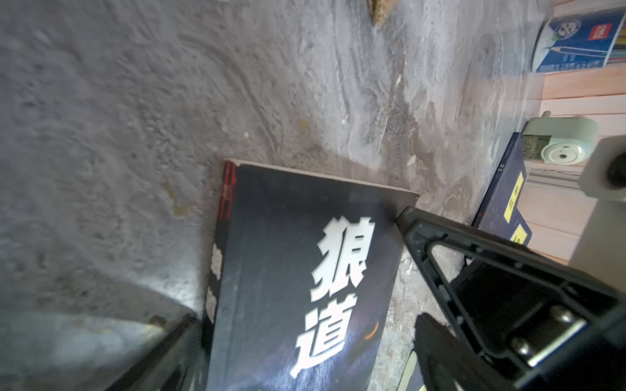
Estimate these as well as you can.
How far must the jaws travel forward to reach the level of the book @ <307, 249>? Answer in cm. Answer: 2.2 cm.
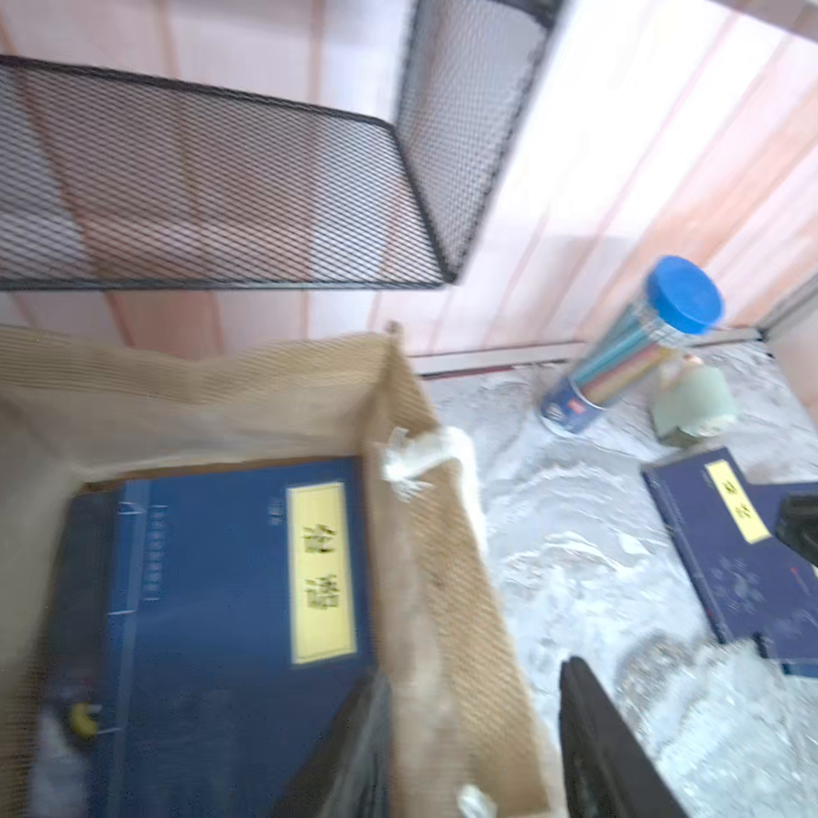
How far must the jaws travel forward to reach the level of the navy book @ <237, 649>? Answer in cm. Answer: 10.4 cm.
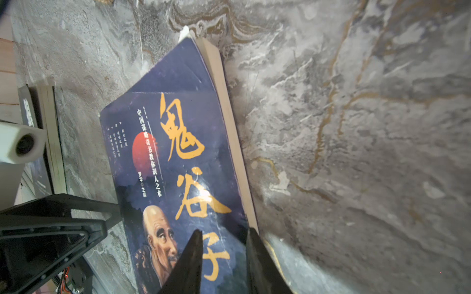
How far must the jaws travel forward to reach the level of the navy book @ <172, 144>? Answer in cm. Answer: 4.1 cm.
